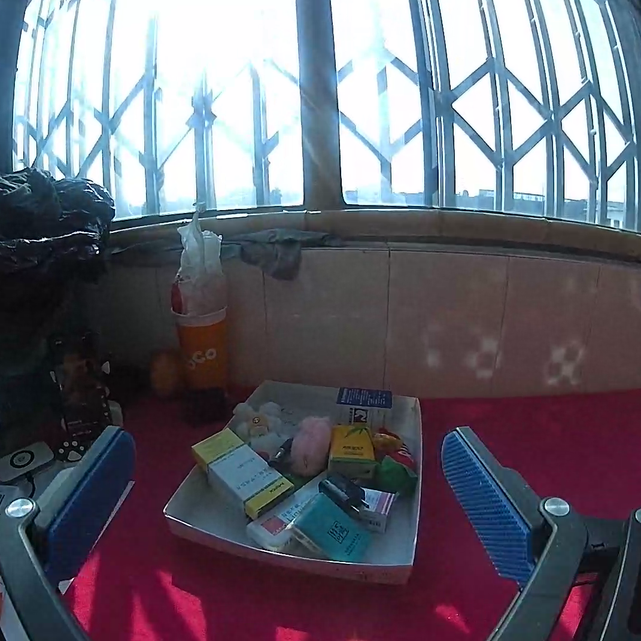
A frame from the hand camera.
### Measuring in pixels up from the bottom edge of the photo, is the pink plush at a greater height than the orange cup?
no

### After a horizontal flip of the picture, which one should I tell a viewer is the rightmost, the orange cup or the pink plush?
the orange cup

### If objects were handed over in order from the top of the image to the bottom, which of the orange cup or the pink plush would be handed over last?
the pink plush

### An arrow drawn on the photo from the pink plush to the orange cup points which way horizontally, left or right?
left

